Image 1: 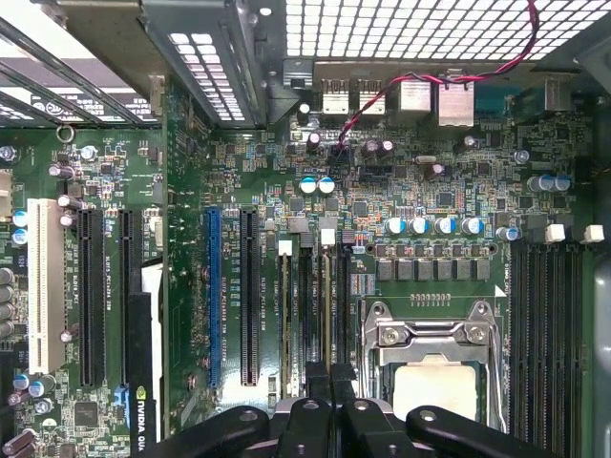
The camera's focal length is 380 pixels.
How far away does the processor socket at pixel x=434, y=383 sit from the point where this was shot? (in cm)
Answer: Depth: 19.5 centimeters.
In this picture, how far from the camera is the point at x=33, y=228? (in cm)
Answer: Looks like 18.1 centimeters.
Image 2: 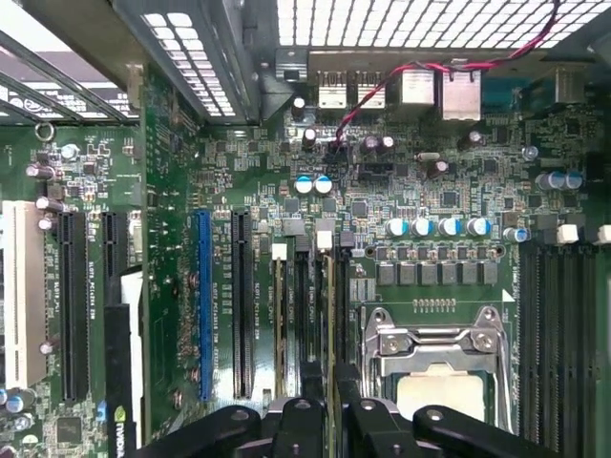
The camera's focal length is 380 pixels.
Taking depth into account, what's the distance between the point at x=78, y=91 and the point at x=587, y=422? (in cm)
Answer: Approximately 28.0 centimeters.
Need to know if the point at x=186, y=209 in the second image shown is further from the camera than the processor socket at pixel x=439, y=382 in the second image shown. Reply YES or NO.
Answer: NO.
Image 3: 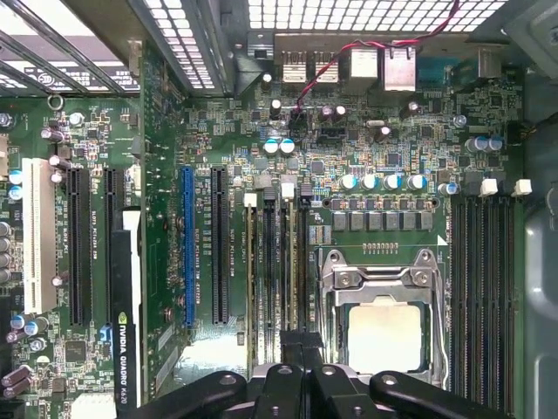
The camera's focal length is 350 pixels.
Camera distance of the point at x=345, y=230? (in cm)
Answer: The point at x=345, y=230 sits about 20.7 centimeters away.
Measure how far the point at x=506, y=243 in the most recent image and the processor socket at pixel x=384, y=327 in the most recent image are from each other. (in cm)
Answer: The distance is about 9.1 centimeters.
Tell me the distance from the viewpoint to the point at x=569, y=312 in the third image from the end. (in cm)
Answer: About 20.0 centimeters from the camera.
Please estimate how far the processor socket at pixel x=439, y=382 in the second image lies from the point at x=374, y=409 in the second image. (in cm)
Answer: 9.7 centimeters or so.
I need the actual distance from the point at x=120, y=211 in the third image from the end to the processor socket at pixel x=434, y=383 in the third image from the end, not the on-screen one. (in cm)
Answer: I get 18.2 centimeters.
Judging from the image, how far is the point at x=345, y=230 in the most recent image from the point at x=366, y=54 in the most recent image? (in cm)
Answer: Roughly 9.7 centimeters.
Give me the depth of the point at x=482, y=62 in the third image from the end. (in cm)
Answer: Depth: 16.6 centimeters.
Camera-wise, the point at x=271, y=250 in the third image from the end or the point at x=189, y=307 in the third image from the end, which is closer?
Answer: The point at x=189, y=307 in the third image from the end is in front.
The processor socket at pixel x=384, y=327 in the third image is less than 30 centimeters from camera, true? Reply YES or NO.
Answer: YES.
